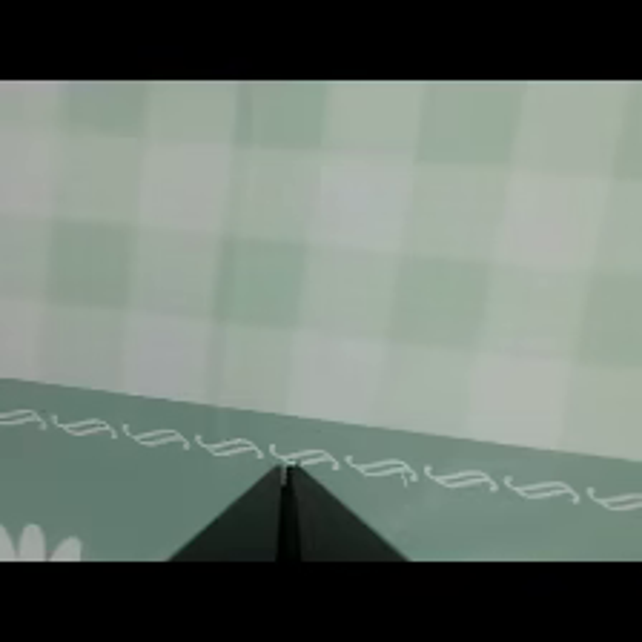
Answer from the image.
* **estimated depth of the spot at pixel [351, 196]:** 297 mm
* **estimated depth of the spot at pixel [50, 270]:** 322 mm
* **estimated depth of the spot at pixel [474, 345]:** 301 mm
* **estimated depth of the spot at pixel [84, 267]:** 319 mm
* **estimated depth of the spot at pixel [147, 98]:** 300 mm
